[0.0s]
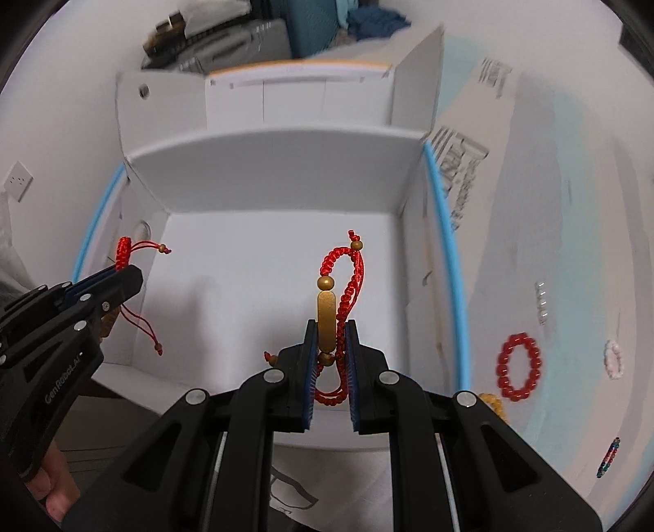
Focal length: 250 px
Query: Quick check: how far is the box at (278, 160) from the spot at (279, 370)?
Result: approx. 8.3 inches
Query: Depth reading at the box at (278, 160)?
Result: approx. 9.1 inches
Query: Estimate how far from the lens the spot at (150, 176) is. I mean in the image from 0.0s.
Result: approx. 9.3 inches
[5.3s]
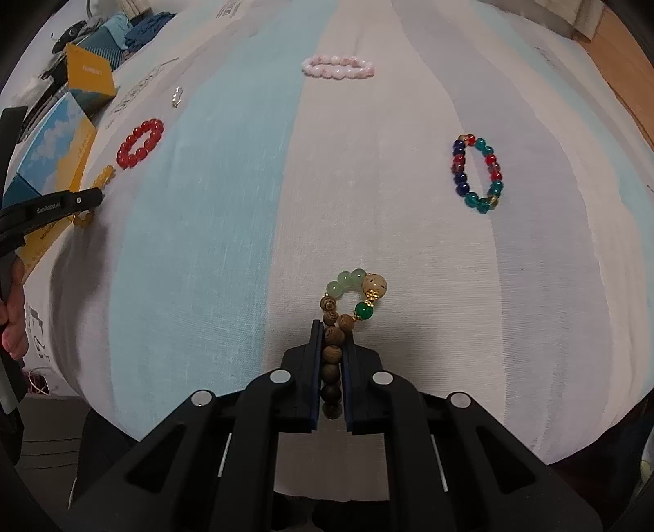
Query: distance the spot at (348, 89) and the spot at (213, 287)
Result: approx. 8.5 inches
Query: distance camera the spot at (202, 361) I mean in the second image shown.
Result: approx. 5.2 inches
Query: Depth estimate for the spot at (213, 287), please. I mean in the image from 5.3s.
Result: approx. 5.8 inches
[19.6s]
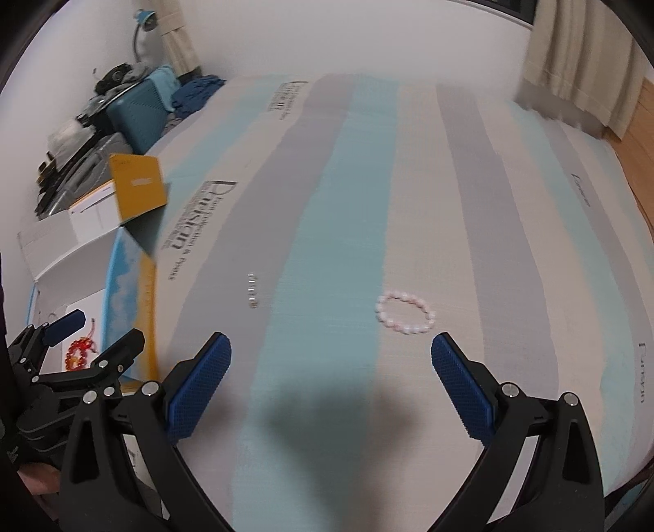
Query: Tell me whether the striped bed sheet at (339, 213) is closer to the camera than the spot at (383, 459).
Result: no
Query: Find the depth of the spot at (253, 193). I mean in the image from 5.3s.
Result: approx. 6.6 inches
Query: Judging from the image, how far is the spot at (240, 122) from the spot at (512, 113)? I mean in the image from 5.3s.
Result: approx. 11.8 inches
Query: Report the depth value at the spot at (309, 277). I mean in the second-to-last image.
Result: approx. 5.7 inches
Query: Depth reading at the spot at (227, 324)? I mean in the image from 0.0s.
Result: approx. 9.8 inches
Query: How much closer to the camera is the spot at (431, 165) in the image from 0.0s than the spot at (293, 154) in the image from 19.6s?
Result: 14.7 inches
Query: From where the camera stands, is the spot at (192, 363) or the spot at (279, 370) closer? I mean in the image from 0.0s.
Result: the spot at (279, 370)
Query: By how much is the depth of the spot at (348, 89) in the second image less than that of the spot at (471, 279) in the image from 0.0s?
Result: 2.2 inches
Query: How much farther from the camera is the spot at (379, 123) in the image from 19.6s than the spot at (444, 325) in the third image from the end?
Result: 18.2 inches
